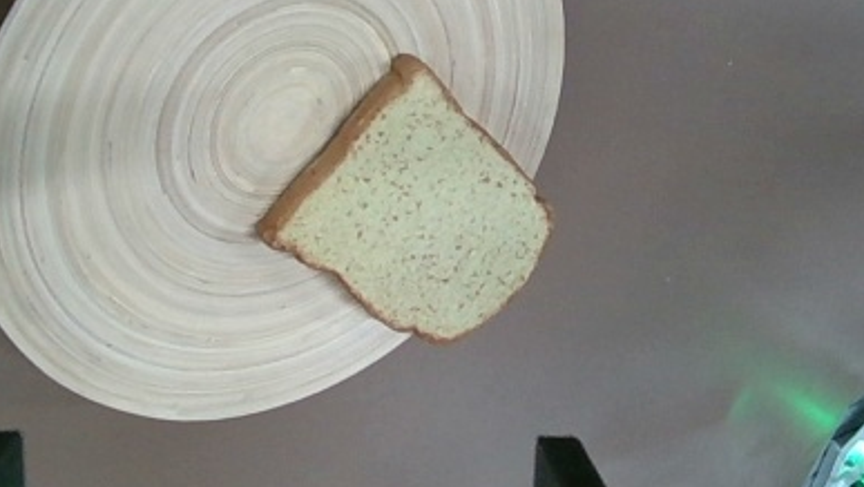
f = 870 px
lateral delta fingertips to the plate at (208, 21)
I need it in centimeters. Leave out the unit. Use signs: + is left.
Answer: 4.5
Tell me the gap between the fingertips and the bread at (411, 206). I need it in centimeters. Leave out the unit.
Answer: 28.4
How far in front of the end effector tip, along its axis, is the plate (centimeters)? Leave out the unit.
Answer: 21.3
